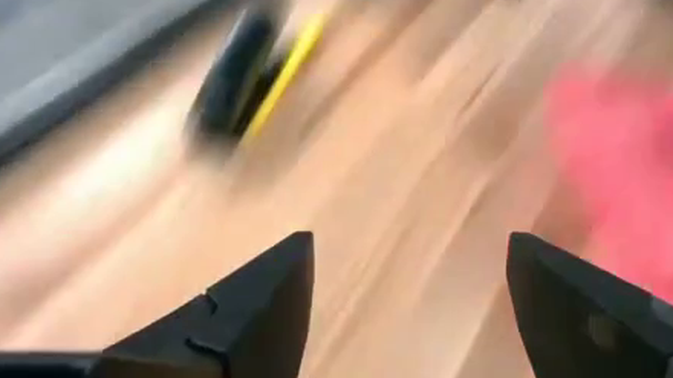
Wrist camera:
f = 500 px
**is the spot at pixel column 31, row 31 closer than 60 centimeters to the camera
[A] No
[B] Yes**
A

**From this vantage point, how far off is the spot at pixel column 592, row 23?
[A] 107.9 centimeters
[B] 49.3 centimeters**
B

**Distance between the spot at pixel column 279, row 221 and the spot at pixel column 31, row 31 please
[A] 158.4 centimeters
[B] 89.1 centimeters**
A

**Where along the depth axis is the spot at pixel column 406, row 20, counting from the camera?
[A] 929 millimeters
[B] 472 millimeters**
B

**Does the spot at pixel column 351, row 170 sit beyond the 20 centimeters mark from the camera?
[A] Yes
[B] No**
A

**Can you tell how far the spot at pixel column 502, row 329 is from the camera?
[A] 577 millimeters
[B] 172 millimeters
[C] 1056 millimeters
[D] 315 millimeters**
D

